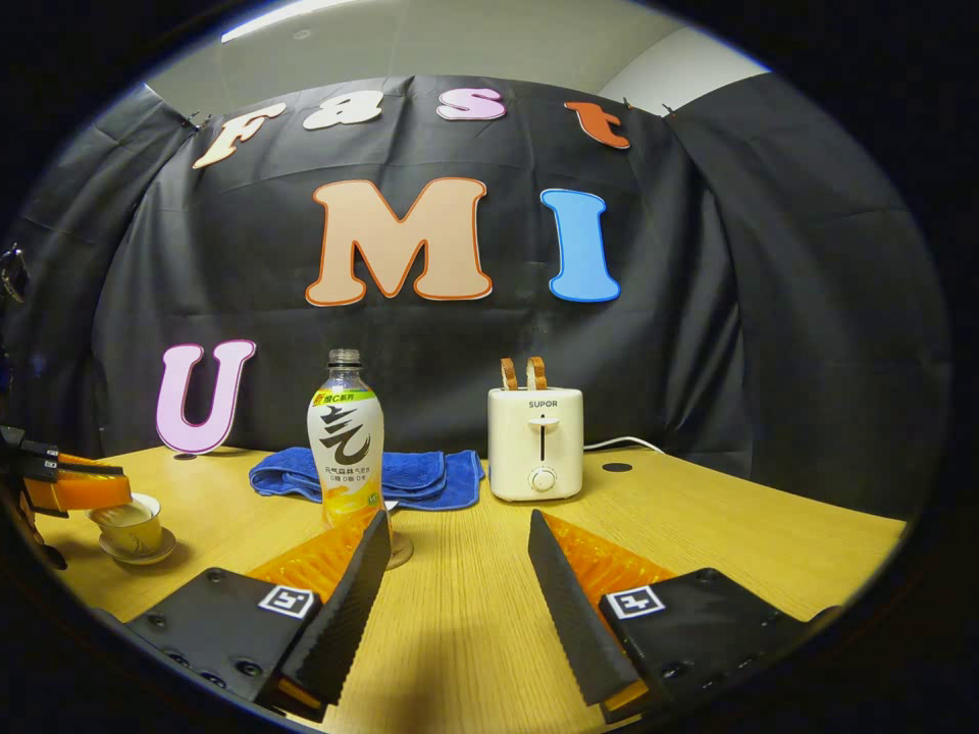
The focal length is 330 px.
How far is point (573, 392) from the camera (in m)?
0.377
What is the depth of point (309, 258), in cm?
58.1
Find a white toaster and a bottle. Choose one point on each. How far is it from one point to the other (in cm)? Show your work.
White toaster: pixel (535, 416), depth ≈ 37.5 cm
Bottle: pixel (346, 416), depth ≈ 21.8 cm
Difference across the image ≈ 16.7 cm
Depth difference = 37.5 - 21.8 = 15.7 cm
Distance = √(difference across the image² + depth difference²) = √(16.7² + 15.7²) = 22.9 cm
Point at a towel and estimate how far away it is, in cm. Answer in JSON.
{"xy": [427, 480], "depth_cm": 41.1}
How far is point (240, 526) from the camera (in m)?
0.262
